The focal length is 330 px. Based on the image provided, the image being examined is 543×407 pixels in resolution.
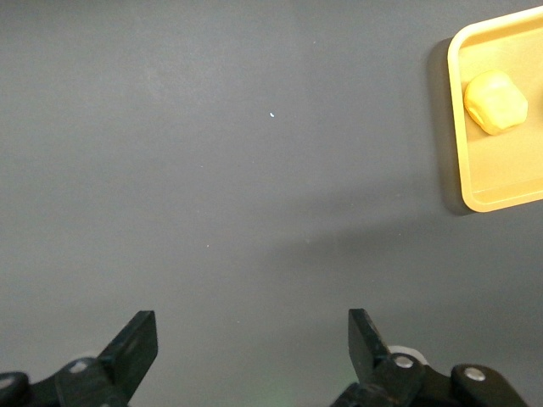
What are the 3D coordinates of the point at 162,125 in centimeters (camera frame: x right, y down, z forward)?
(-16.3, -11.9, 47.9)

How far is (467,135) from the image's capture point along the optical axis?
489 mm

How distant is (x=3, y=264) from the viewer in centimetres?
52.6

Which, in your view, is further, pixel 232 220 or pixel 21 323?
pixel 21 323

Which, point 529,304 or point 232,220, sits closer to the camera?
point 232,220

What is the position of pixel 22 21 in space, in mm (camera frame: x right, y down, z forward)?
(-339, -250, 442)

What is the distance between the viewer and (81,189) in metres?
0.499

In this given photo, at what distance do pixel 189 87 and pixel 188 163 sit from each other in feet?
0.354

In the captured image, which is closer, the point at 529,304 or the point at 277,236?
the point at 277,236

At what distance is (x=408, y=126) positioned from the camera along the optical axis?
48.8cm

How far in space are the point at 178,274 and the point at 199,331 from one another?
0.111 m

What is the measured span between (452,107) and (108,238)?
0.564m

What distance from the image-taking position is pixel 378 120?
484mm

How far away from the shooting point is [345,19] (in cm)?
45.0

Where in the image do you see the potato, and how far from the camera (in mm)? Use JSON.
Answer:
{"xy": [496, 100], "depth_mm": 440}

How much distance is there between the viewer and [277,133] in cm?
48.6

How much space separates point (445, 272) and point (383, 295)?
10.9 centimetres

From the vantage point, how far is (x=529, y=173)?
50.6 centimetres
